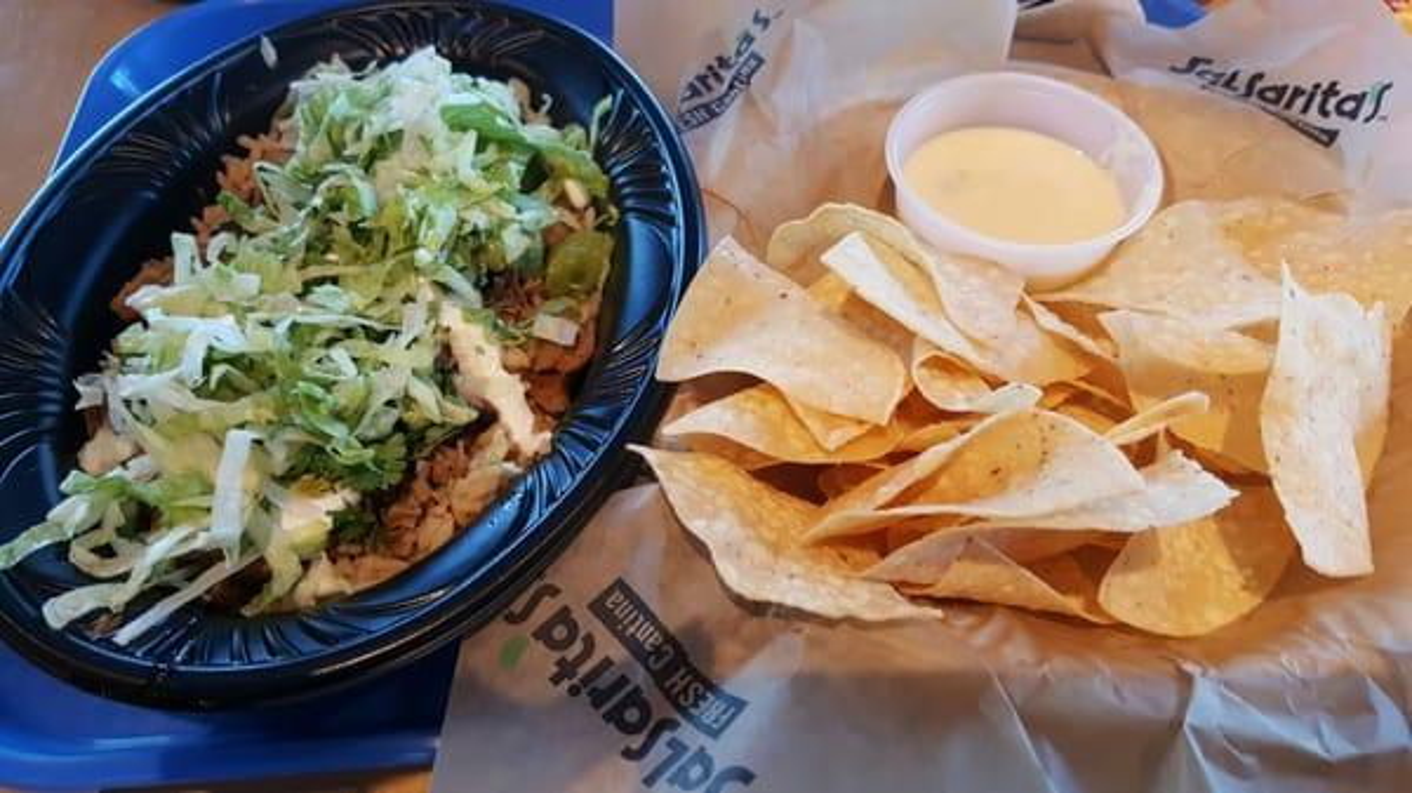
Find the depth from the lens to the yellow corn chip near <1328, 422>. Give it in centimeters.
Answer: 34.5
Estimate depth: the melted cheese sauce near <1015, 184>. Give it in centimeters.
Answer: 43.6
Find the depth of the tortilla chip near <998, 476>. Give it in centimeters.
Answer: 35.1
